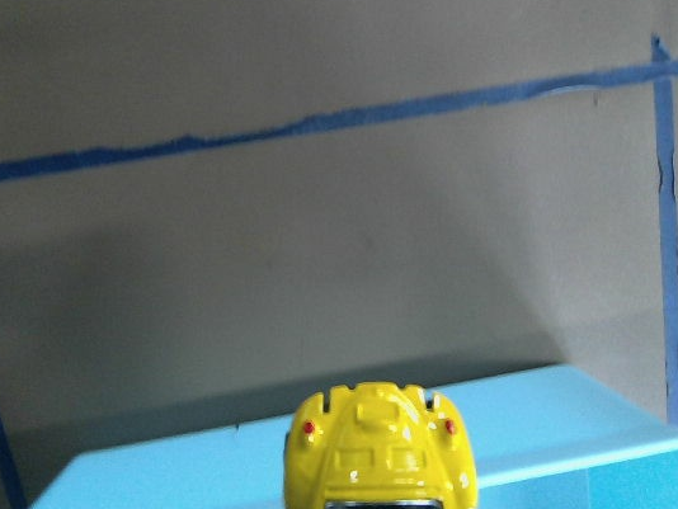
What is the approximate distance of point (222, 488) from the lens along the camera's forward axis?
275 mm

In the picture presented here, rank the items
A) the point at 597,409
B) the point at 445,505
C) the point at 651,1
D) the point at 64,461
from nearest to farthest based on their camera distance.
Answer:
the point at 445,505 < the point at 597,409 < the point at 651,1 < the point at 64,461

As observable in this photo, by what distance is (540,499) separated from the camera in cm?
36.5

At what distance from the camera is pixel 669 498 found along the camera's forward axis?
0.931 feet

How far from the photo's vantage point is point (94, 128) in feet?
0.970

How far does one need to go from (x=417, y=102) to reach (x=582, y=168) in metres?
0.098

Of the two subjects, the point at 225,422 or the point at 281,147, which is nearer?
the point at 281,147

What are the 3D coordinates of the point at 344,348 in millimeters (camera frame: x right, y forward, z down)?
(3, 334, 53)

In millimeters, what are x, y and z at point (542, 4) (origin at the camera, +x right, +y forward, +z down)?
(104, 300, -128)

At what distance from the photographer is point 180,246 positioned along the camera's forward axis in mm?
313

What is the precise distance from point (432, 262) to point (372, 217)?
0.042 metres

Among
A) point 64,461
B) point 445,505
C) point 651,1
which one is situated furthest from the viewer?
point 64,461

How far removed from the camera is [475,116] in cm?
31.0

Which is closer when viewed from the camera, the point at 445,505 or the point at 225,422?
the point at 445,505

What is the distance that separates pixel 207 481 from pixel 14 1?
0.821ft

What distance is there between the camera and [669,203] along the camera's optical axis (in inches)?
13.02

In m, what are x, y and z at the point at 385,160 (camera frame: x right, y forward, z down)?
(0.025, 0.312, -0.050)

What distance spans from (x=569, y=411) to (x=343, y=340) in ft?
0.397

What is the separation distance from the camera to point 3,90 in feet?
0.944

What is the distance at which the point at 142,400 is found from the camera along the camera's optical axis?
330 millimetres

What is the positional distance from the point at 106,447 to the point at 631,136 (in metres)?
0.340

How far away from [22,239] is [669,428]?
0.324 metres
